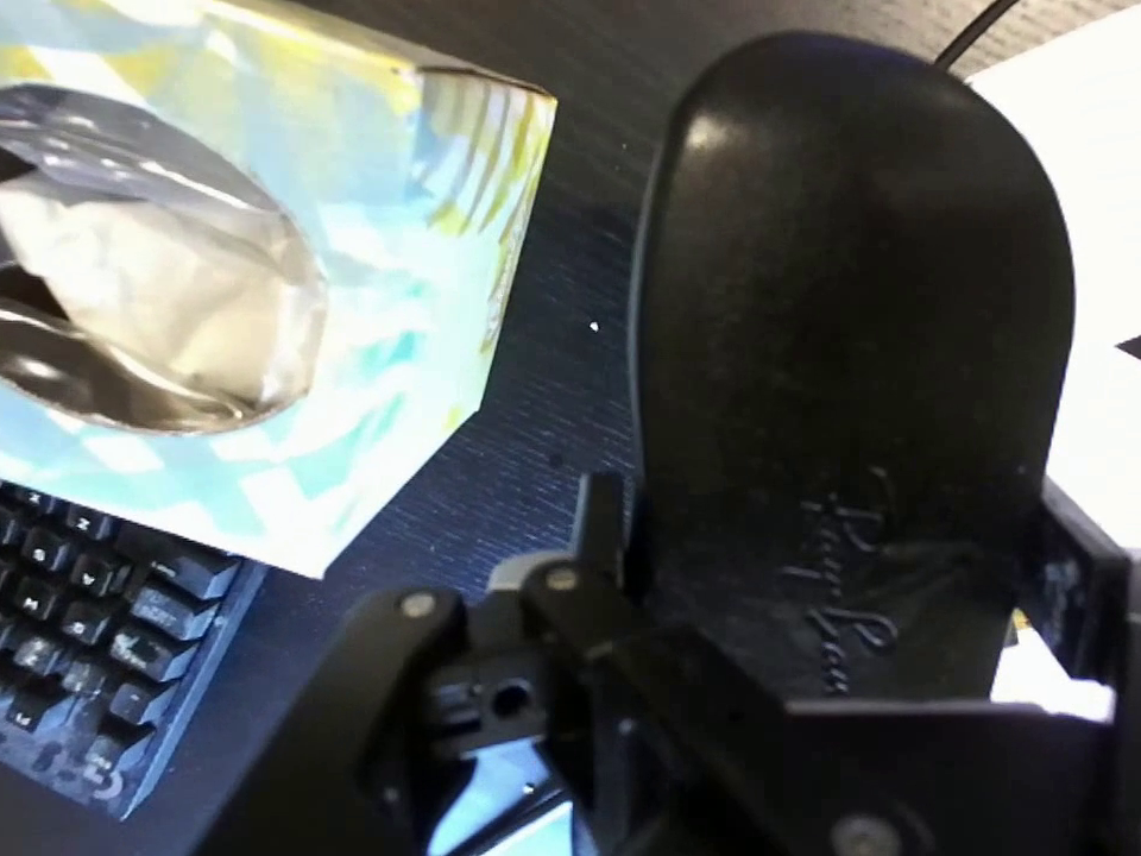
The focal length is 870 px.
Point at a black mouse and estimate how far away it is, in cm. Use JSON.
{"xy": [853, 319], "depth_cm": 14.0}
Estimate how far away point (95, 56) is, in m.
0.17
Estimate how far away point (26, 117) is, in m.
0.17
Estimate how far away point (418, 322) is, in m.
0.20
